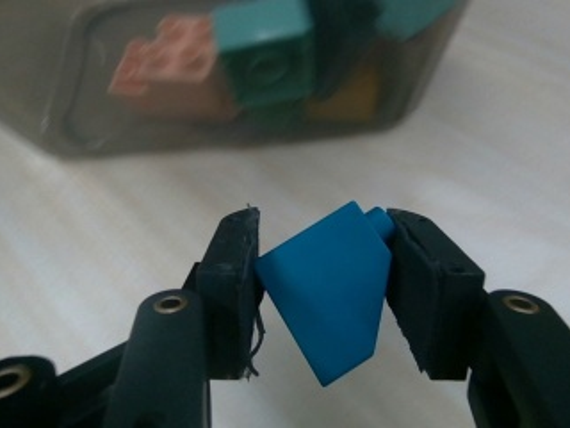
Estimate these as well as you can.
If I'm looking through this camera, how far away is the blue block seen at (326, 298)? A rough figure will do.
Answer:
Close to 9 cm.
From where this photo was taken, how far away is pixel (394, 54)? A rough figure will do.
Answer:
The camera is 15 cm from pixel (394, 54).
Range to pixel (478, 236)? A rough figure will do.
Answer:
16 cm or so.
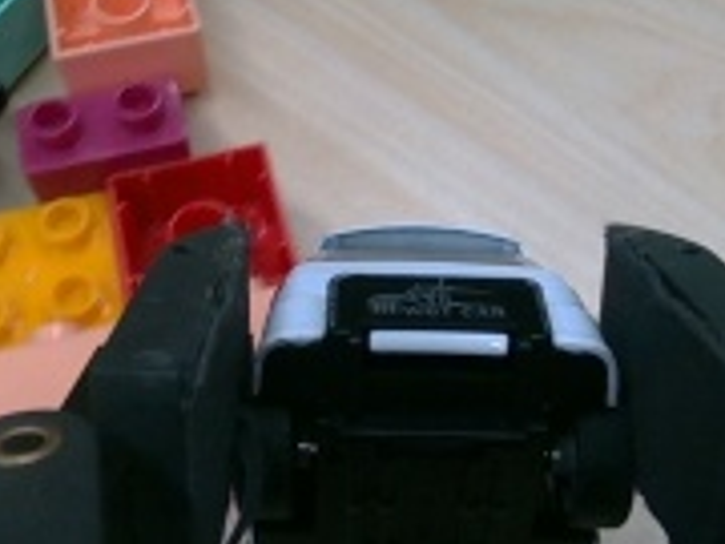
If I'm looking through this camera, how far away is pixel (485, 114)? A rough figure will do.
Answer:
Close to 21 cm.
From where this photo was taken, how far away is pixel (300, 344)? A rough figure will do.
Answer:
The camera is 9 cm from pixel (300, 344).
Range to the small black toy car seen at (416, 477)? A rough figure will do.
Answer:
9 cm or so.
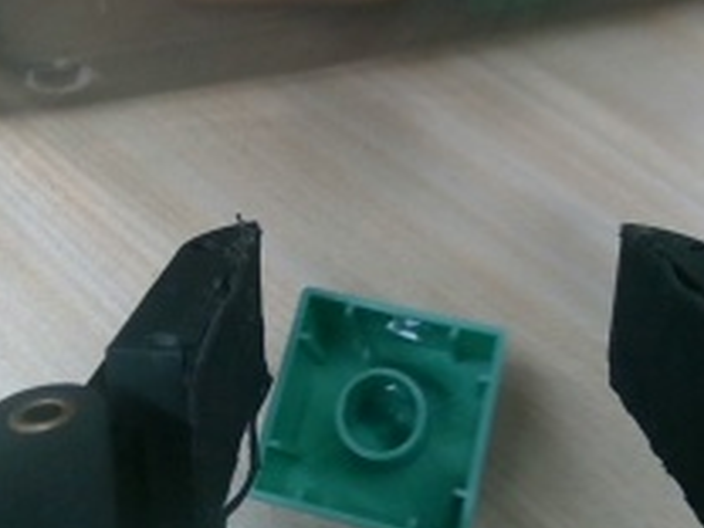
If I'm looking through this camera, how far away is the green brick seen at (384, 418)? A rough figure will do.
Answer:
Close to 12 cm.
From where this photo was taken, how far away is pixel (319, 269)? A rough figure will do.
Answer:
The camera is 14 cm from pixel (319, 269).
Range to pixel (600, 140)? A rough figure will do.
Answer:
14 cm or so.
